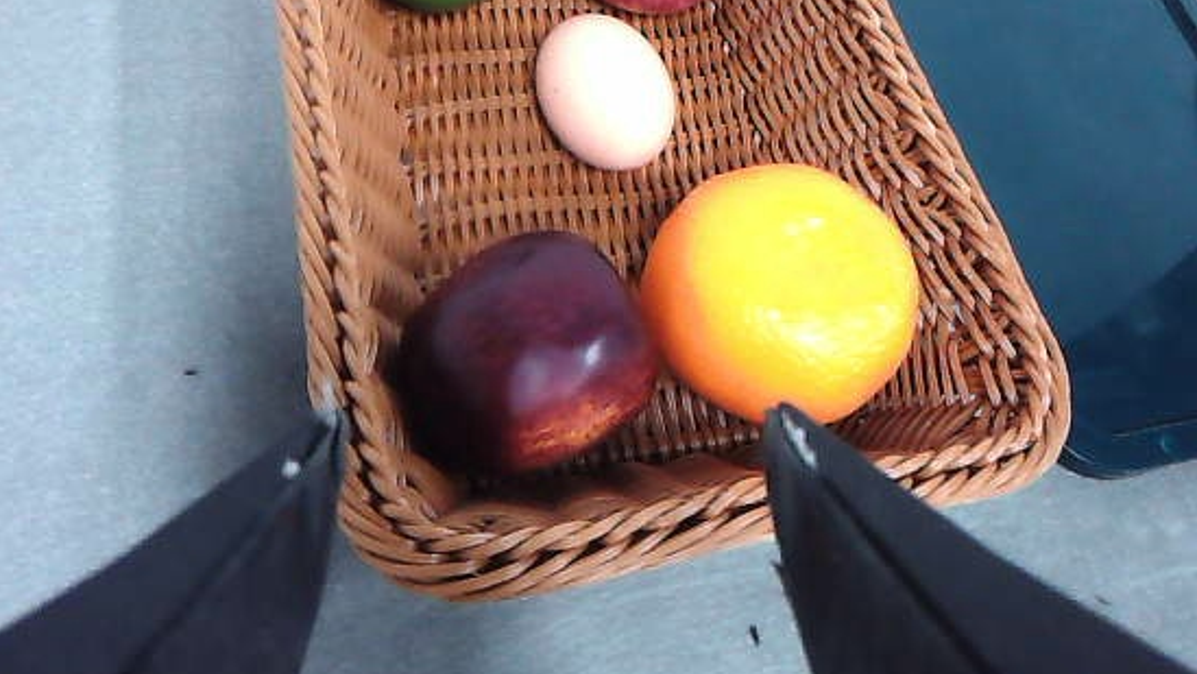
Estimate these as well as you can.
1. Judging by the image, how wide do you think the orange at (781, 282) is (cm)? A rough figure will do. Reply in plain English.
Width-wise, the orange at (781, 282) comes in at 7 cm.
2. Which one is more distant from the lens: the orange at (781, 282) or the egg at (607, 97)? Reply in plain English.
Comparing the egg at (607, 97) and the orange at (781, 282), the more distant object is the egg.
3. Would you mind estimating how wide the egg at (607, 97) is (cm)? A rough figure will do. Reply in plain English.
Measured across, the egg at (607, 97) comes to 5 cm.
